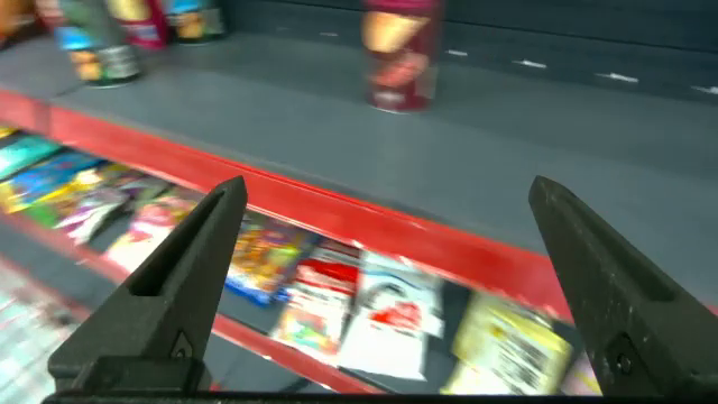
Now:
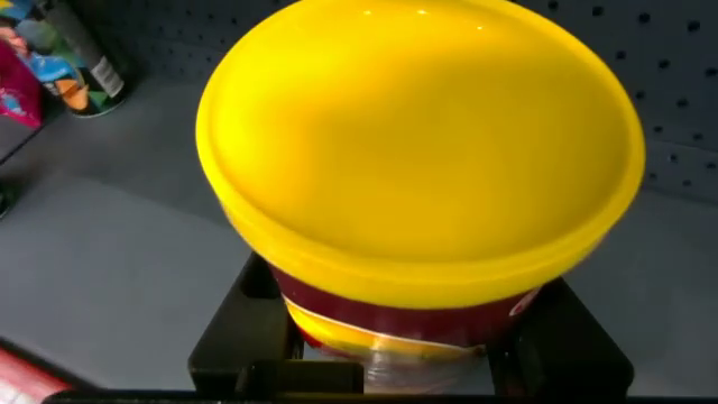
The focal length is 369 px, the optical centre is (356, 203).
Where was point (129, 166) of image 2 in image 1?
[225, 64]
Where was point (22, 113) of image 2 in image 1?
[156, 38]
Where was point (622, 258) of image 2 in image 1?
[559, 107]
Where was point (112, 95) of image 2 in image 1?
[218, 33]
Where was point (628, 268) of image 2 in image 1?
[563, 111]
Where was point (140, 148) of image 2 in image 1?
[233, 58]
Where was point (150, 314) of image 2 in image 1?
[242, 115]
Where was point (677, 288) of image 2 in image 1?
[594, 119]
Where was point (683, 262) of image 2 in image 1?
[600, 110]
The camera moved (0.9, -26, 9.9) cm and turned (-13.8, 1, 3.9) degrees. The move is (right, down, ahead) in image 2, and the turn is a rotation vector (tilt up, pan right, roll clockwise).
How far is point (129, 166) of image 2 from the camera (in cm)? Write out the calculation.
In image 1: (225, 64)
Lens distortion: small
Corrected for the turn = (225, 64) rotated by (13.8, -1, -3.9) degrees = (186, -40)
Shift in y = -40 - 166 = -206 px
Pixels from centre = -40 - 203 = -243 px
Depth = (focal length × move down - pixels from centre × move ahead) / shift = (369 × (-26) - (-243) × 9.9) / (-206) = (-9594 - (-2405.7)) / (-206) = -7188.3 / (-206) = 34.9 cm
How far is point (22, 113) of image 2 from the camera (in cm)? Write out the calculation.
In image 1: (156, 38)
Lens distortion: small
Corrected for the turn = (156, 38) rotated by (13.8, -1, -3.9) degrees = (100, -69)
Shift in y = -69 - 113 = -182 px
Pixels from centre = -69 - 203 = -272 px
Depth = (focal length × move down - pixels from centre × move ahead) / shift = (369 × (-26) - (-272) × 9.9) / (-182) = (-9594 - (-2692.8)) / (-182) = -6901.2 / (-182) = 37.9 cm
